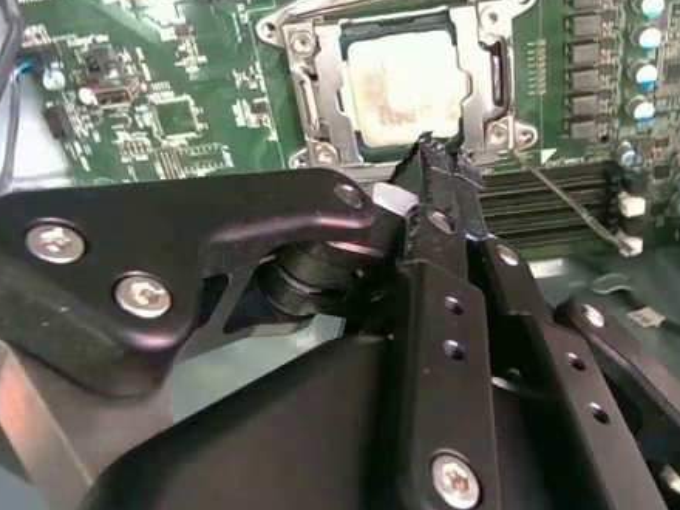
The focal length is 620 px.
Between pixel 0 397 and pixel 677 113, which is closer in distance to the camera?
pixel 0 397

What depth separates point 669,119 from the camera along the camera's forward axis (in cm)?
23.3

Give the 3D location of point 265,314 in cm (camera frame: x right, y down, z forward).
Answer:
(-1.3, 1.0, 10.7)

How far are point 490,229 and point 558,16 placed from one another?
0.309 feet

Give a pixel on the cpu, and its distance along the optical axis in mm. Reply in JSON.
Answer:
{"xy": [399, 90], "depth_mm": 226}

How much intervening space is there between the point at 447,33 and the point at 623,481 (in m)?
0.177

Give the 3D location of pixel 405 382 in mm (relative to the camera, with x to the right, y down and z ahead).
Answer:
(8, 15, 74)

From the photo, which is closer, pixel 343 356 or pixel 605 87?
pixel 343 356

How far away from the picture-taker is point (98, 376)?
0.229 ft

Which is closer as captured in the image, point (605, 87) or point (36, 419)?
point (36, 419)

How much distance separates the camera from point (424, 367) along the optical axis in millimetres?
76

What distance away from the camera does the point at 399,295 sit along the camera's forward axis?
9.5cm

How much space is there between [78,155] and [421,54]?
0.148m

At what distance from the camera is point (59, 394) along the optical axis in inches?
2.75

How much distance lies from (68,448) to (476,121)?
198 mm

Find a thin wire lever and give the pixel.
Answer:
(571, 200)

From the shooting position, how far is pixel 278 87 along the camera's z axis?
0.780 feet

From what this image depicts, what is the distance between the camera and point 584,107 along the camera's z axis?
0.227 metres

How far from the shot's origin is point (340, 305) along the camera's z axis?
112 millimetres
